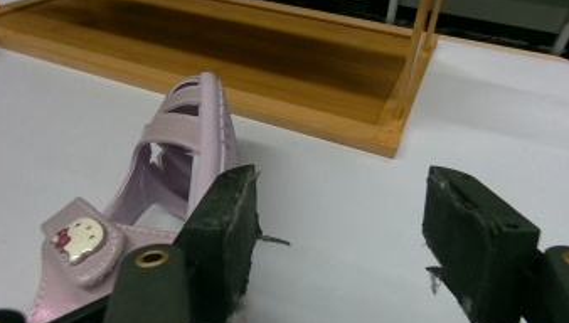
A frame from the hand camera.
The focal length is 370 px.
**So is the point at (x=172, y=207) further from the camera than 15 cm, would you say?**
Yes.

**Report the depth value at the point at (x=202, y=24). Round it.**
41 cm.

**How far into the scene is the point at (x=199, y=249), counting from the camera? Round it.**
7 cm.

**Find the depth of the point at (x=337, y=7). Round it.**
214 cm.

**Which one is less deep in the scene, the point at (x=199, y=179) or the point at (x=209, y=239)?**
The point at (x=209, y=239).

**Work out how far the point at (x=337, y=7) is from the point at (x=199, y=179). Round it.**
222 cm.

**Using depth, how far is the point at (x=209, y=239) from the point at (x=332, y=182)? Round it.**
17 cm.

**Please tell me the depth of the point at (x=332, y=182) as seen from the camera. Round it.**
23 cm.

